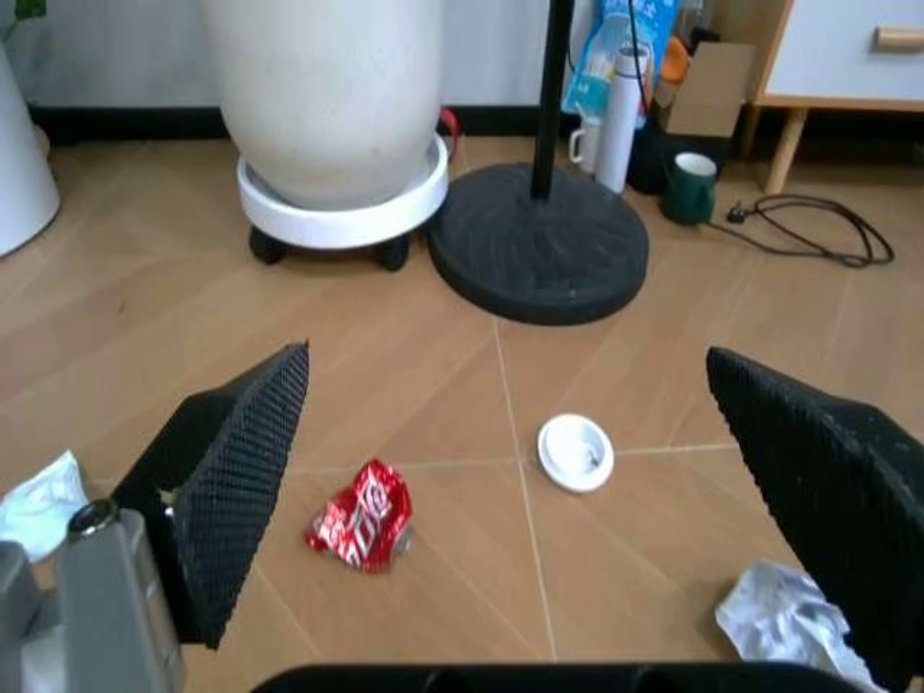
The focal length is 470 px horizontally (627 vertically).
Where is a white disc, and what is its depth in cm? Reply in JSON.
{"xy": [578, 449], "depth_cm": 58.6}
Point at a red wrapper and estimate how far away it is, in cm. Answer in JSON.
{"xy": [361, 530], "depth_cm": 49.0}
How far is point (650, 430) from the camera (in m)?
0.628
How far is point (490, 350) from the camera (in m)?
0.722
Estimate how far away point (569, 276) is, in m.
0.772
